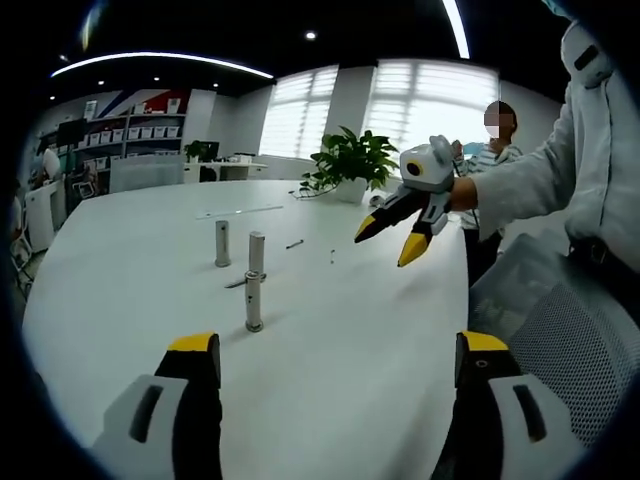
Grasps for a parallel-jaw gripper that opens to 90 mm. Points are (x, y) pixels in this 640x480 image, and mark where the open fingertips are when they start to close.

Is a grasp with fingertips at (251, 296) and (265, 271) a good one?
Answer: No

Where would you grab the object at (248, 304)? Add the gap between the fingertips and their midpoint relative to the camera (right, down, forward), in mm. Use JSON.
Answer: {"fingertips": [[234, 301], [271, 301]], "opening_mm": 35, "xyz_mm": [-75, 53, 179]}

